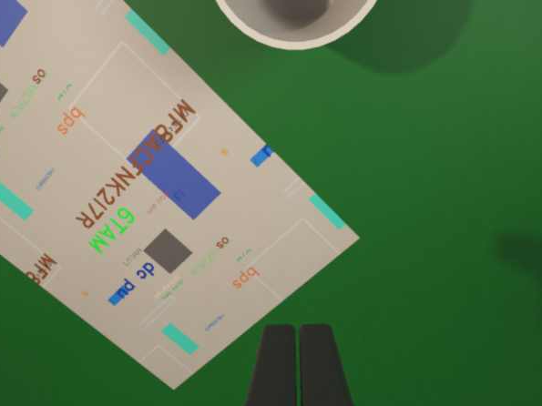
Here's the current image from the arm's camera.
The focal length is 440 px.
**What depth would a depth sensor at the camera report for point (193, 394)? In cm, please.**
About 38.4 centimetres.

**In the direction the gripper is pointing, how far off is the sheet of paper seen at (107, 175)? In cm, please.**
Roughly 20.8 centimetres ahead of the tips.

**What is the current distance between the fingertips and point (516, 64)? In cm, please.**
Approximately 24.6 centimetres.

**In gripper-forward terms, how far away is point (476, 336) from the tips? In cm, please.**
Close to 19.8 centimetres.

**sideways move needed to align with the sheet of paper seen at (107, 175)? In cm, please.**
Roughly 13.0 centimetres left for the sheet of paper seen at (107, 175).

